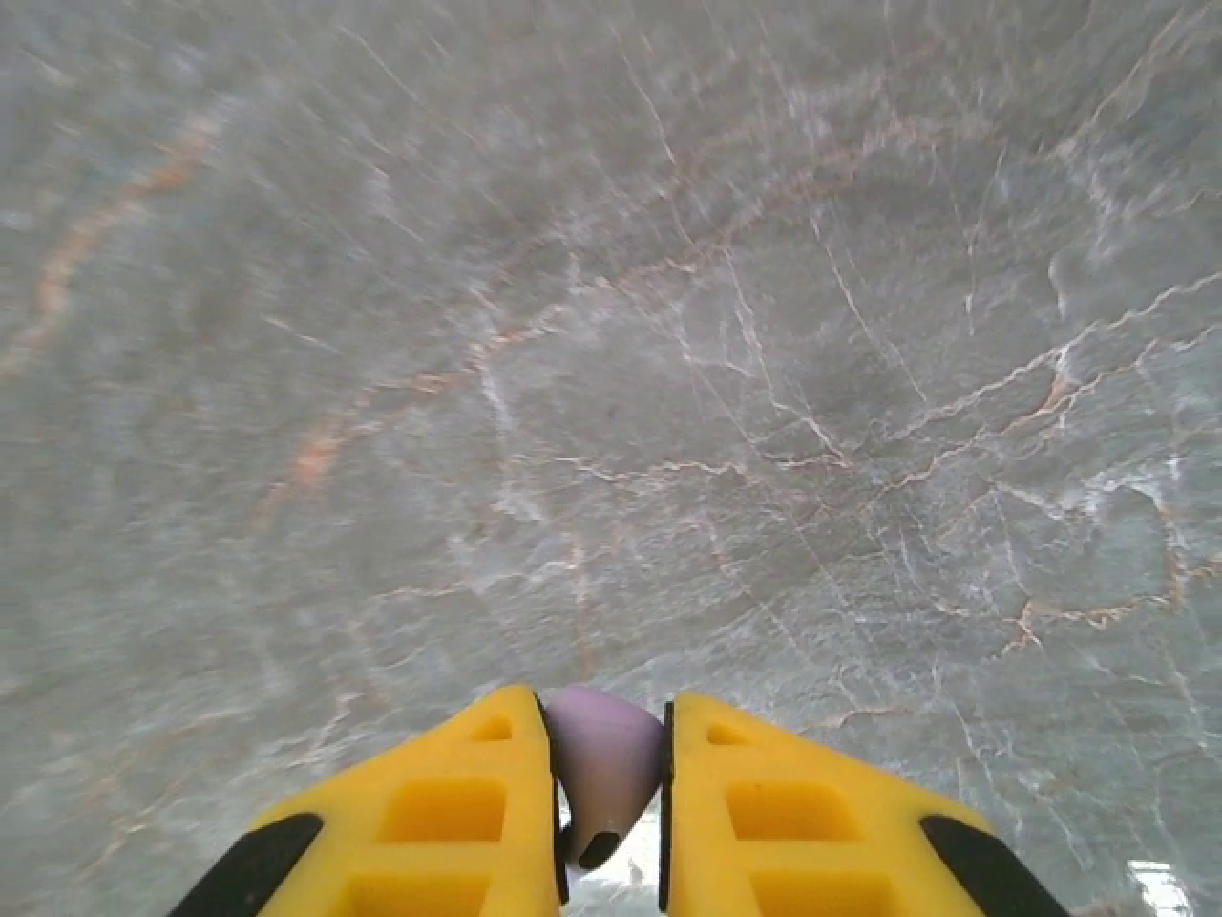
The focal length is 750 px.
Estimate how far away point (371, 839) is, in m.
0.061
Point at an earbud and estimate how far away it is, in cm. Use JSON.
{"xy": [604, 740], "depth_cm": 8.3}
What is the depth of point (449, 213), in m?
0.201
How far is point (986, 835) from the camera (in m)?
0.061
